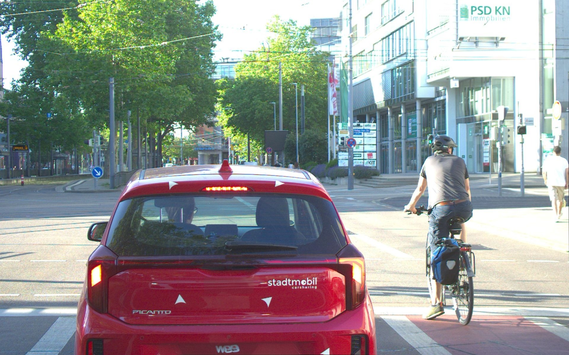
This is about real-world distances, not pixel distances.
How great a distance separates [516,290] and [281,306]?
7.74 m

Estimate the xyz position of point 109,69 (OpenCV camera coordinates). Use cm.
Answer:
(-1067, -642, 6247)

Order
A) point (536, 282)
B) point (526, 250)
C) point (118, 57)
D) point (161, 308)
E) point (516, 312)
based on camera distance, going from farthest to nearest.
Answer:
point (118, 57) → point (526, 250) → point (536, 282) → point (516, 312) → point (161, 308)

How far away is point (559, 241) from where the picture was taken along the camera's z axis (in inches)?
754

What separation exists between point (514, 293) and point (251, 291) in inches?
298

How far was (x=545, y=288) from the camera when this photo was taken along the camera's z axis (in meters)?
12.6

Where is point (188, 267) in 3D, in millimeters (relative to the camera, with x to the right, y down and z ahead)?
(-466, 464, 5055)

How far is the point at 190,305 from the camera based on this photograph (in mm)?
5073

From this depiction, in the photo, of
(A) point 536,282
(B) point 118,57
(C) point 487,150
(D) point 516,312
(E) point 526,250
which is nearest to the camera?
(D) point 516,312

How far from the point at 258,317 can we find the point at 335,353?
0.43 m

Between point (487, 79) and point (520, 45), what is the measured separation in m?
6.95

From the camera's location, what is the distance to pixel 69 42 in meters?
62.7

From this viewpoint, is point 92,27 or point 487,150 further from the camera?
point 487,150

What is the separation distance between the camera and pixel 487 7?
6609 cm

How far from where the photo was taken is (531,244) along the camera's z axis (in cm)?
1947

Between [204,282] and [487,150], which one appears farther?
[487,150]

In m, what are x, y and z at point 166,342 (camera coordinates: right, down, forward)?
(-0.58, 0.84, 5.08)

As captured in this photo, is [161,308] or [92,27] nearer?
[161,308]

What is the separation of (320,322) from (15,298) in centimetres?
695

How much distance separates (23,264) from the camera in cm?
1488

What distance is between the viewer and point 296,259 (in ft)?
16.9

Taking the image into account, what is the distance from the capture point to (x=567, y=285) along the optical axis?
1304 centimetres

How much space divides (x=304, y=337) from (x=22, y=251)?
12.7 metres
